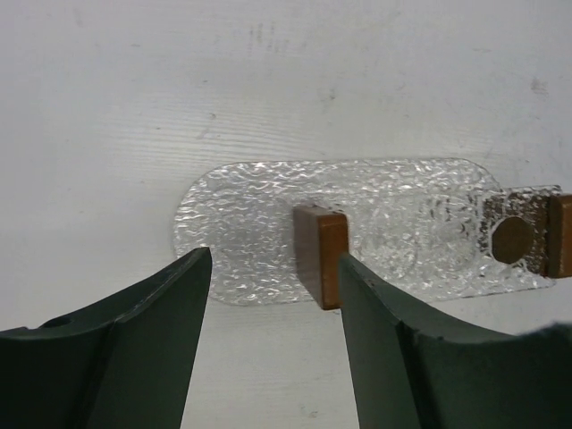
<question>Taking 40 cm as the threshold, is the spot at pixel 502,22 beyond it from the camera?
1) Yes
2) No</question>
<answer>2) No</answer>
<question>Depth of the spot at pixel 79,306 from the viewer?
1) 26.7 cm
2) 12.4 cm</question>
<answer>1) 26.7 cm</answer>
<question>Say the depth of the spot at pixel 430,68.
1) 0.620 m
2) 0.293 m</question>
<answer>2) 0.293 m</answer>
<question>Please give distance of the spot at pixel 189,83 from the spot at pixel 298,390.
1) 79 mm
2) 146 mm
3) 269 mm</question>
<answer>3) 269 mm</answer>
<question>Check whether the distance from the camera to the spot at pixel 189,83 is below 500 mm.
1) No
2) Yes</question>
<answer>2) Yes</answer>
